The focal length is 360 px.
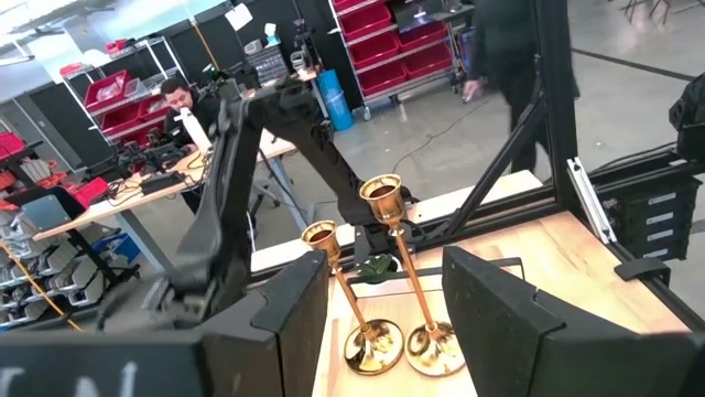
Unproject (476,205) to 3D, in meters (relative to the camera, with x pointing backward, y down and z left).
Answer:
(-0.673, 0.007, -0.229)

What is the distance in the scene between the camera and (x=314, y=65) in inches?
179.92

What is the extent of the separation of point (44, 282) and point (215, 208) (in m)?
3.032

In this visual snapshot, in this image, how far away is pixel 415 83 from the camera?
4.619 meters

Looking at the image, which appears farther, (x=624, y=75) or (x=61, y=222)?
(x=624, y=75)

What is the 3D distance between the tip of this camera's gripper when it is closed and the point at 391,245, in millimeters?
590

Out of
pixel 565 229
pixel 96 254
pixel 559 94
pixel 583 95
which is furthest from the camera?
pixel 583 95

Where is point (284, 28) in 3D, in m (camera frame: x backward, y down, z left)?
(-4.538, -2.222, 0.903)

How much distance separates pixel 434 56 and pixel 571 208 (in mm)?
4357

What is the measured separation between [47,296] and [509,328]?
333.2 cm

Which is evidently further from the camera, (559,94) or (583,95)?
(583,95)

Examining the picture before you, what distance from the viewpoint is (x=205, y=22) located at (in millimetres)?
4499

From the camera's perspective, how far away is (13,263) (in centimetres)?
247.8

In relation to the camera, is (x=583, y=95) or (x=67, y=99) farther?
(x=67, y=99)

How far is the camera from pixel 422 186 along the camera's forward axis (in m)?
2.767

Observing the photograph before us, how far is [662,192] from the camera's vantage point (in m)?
0.648

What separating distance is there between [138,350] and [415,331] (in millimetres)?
375

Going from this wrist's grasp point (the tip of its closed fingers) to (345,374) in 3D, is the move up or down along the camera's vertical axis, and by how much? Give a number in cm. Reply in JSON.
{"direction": "down", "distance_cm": 15.9}

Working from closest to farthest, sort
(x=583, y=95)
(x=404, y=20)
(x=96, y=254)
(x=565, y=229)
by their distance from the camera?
(x=565, y=229) < (x=96, y=254) < (x=583, y=95) < (x=404, y=20)

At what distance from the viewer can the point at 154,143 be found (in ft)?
7.928

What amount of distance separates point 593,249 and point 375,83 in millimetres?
4413

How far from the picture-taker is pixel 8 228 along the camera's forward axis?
89.56 inches

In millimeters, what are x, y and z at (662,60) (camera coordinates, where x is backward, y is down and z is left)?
(-3219, -1293, -2802)

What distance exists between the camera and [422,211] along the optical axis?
32.52 inches

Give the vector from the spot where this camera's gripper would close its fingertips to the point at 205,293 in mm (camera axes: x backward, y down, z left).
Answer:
(-235, 70, 155)

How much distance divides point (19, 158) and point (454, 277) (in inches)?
124.94

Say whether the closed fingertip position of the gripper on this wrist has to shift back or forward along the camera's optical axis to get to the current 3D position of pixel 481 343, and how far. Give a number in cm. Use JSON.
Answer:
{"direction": "back", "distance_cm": 3.0}
